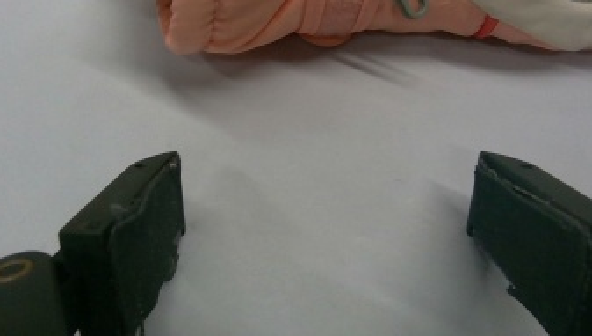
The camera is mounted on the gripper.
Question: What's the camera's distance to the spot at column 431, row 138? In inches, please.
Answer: 5.0 inches.

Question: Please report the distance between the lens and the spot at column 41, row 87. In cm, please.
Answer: 13.2 centimetres.

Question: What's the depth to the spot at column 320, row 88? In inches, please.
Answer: 5.3 inches.

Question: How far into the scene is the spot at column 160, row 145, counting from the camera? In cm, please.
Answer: 12.3 centimetres.

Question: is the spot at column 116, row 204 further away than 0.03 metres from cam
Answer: Yes.

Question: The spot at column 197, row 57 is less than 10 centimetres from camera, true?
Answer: No.

